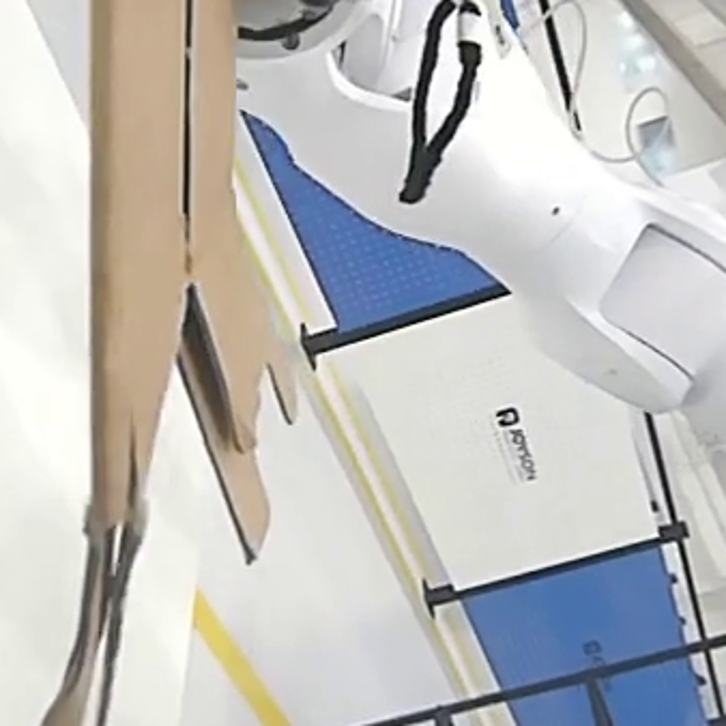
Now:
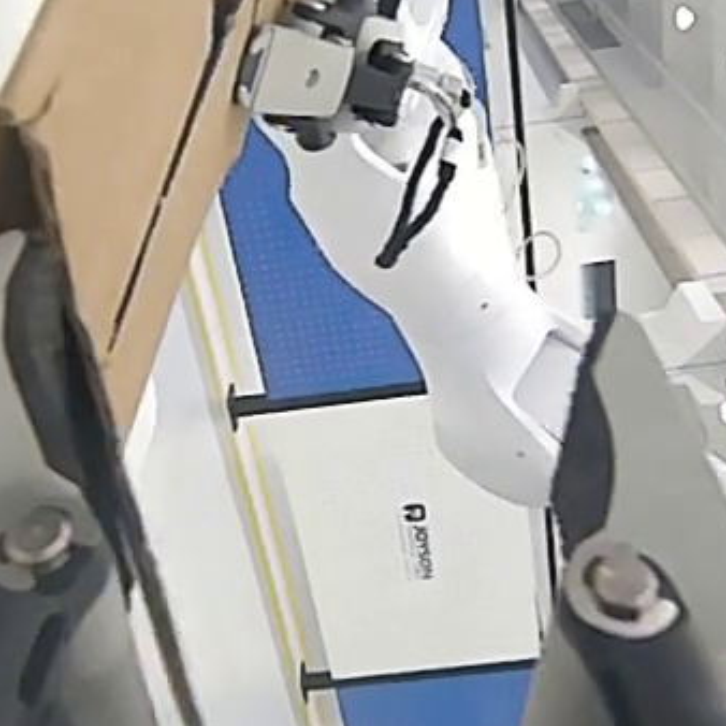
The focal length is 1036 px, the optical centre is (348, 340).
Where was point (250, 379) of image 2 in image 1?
[319, 315]
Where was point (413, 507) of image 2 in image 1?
[505, 412]
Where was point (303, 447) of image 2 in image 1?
[386, 372]
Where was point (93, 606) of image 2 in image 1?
on the gripper
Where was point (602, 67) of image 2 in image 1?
out of view
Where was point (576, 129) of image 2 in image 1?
out of view
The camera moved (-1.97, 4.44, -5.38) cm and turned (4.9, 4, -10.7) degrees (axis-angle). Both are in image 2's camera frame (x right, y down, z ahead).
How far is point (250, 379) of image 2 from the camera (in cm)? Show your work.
Same point in image 1: (319, 315)
Lens distortion: small
Without the rotation = (319, 315) rotated by (-4.9, -4, 10.7) degrees = (244, 392)
Shift in y = 392 - 379 = 13 px
Pixels from centre = 392 - 340 = 52 px
Depth = (focal length * move down - pixels from centre * move ahead) / shift = (1036 * 4.44 - 52 * (-5.38)) / 13 = (4599.84 - (-279.76)) / 13 = 4879.6 / 13 = 375.4 cm
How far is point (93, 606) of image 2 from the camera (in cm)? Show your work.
Same point in image 1: it moves with the camera, so can't triangulate
Estimated depth: about 8.7 cm
